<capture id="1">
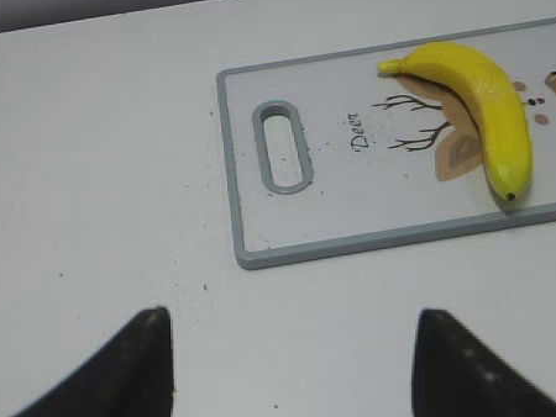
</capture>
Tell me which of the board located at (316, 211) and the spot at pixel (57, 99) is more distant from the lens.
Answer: the spot at pixel (57, 99)
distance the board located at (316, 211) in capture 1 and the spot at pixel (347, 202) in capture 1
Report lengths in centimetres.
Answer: ~2.4 centimeters
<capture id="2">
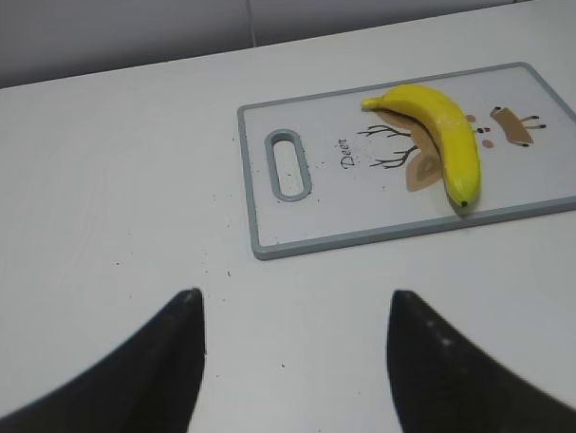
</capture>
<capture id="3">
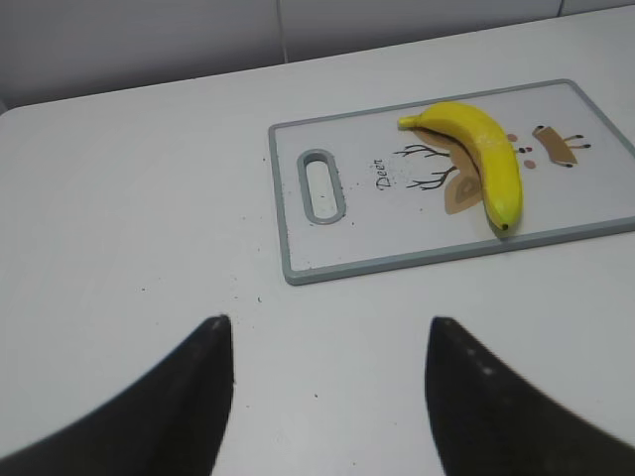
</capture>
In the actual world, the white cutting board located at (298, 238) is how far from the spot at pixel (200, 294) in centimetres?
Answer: ~9.8 centimeters
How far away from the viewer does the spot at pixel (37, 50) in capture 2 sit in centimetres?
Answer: ~63.5 centimeters
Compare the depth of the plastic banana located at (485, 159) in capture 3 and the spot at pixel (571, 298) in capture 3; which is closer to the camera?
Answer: the spot at pixel (571, 298) in capture 3
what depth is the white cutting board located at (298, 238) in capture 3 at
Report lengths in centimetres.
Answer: ~44.1 centimeters
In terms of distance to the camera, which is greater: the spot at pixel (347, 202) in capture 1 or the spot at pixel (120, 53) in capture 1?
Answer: the spot at pixel (120, 53) in capture 1
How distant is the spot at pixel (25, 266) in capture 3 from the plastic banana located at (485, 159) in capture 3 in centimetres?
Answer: ~43.2 centimeters
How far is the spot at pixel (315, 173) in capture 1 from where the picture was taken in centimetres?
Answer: ~46.1 centimeters
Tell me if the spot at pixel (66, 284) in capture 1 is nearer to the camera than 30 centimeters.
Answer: no
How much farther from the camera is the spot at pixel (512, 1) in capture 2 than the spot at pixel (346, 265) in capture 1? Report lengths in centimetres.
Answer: 25.8 centimeters
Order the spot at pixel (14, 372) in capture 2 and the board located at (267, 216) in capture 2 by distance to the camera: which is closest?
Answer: the spot at pixel (14, 372) in capture 2
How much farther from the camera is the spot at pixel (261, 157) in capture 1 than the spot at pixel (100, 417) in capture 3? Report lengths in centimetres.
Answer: 40.3 centimeters
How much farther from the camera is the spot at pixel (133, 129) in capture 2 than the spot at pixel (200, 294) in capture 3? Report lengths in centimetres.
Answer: 13.1 centimeters
